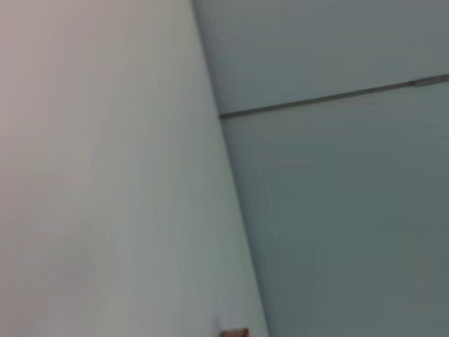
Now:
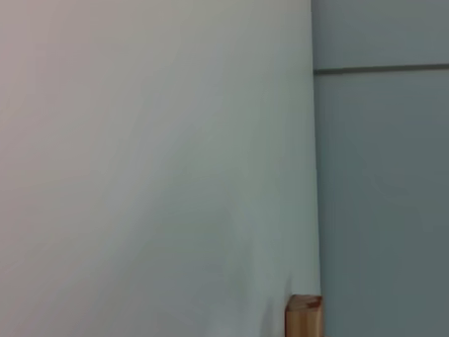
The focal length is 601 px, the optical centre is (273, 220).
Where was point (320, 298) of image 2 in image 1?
[247, 331]
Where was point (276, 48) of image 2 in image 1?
[169, 129]
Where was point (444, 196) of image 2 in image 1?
[355, 208]
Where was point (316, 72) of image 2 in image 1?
[223, 116]
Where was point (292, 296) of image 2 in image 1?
[221, 334]
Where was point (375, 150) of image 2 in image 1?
[287, 177]
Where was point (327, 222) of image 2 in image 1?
[257, 248]
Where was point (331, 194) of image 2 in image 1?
[256, 221]
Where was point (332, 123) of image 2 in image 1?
[245, 158]
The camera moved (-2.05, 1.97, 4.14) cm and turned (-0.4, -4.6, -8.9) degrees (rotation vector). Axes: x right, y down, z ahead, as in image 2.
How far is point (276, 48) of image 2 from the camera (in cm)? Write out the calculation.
In image 1: (169, 129)
Lens distortion: small
With the camera's turn undone = (169, 129) rotated by (0.4, 4.6, 8.9) degrees = (233, 114)
Parallax in y = 114 - 48 = 66 px
Pixels from centre = 114 - 220 = -106 px
Depth = (focal length * move down - pixels from centre * move ahead) / parallax = (601 * 1.97 - (-106) * 4.14) / 66 = (1183.97 - (-438.84)) / 66 = 1622.81 / 66 = 24.6 cm
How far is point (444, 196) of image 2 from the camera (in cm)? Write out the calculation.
In image 1: (355, 208)
Lens distortion: small
With the camera's turn undone = (355, 208) rotated by (0.4, 4.6, 8.9) degrees = (406, 220)
Parallax in x = 406 - 444 = -38 px
Pixels from centre = 406 - 273 = 133 px
Depth = (focal length * move right - pixels from centre * move ahead) / parallax = (601 * (-2.05) - 133 * 4.14) / (-38) = (-1232.05 - 550.62) / (-38) = -1782.67 / (-38) = 46.9 cm
